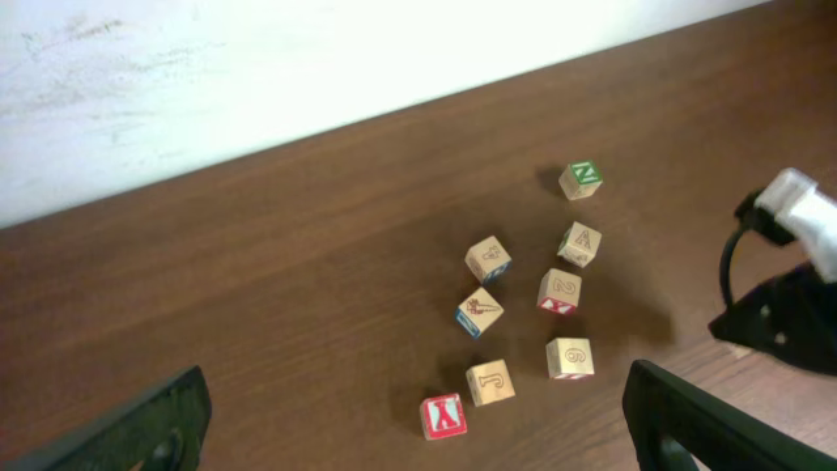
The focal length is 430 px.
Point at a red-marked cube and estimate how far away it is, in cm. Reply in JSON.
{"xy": [442, 416], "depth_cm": 33.9}
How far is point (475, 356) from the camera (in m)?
0.394
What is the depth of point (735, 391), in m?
0.397
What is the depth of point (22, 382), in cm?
35.5
